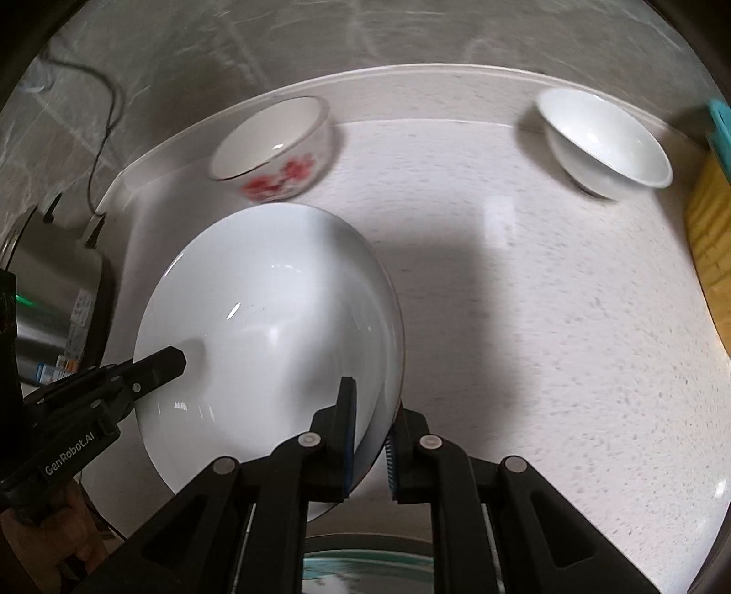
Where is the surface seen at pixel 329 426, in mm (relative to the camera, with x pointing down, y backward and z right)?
(36, -87, -12)

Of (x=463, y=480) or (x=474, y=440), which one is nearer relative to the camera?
(x=463, y=480)

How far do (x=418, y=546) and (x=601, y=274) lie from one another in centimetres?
21.7

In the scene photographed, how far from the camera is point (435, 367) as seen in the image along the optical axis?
16.2 centimetres

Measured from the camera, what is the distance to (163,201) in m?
0.333

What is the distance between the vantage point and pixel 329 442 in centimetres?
7.8

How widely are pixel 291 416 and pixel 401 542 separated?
0.105 meters

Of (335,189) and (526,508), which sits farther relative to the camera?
(335,189)

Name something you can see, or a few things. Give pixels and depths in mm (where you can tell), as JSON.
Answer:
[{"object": "large white deep plate", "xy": [270, 329], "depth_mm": 162}, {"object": "teal dish", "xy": [366, 569]}, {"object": "plain white bowl", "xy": [603, 142]}, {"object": "steel cooker", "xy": [50, 283]}]

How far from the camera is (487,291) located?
167 millimetres

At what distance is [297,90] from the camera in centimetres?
22.6

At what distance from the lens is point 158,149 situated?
0.315 meters

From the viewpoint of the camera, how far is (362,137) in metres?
0.246

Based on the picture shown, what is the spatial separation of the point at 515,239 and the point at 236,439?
0.228 meters

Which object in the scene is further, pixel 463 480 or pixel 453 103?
pixel 453 103

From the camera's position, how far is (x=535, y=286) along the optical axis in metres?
0.160

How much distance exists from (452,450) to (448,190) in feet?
0.627

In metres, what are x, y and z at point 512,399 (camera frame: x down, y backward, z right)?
(0.048, -0.143, 0.085)
